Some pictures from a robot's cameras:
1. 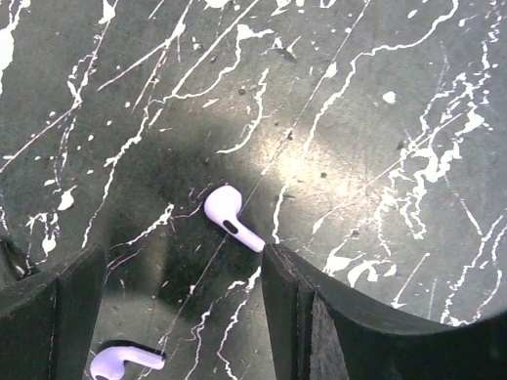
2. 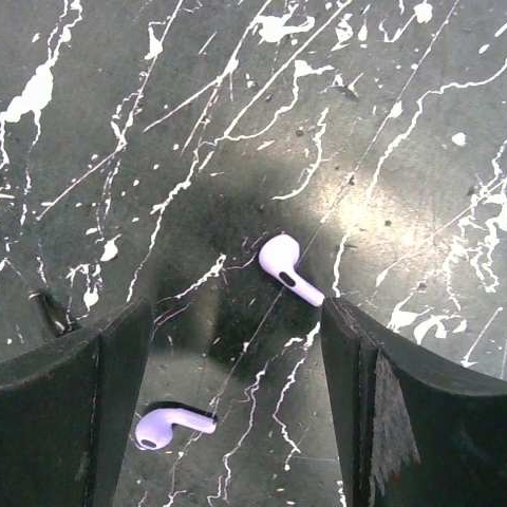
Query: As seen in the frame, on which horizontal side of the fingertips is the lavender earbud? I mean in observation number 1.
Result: Left
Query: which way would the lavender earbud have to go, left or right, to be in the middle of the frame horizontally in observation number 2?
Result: Right
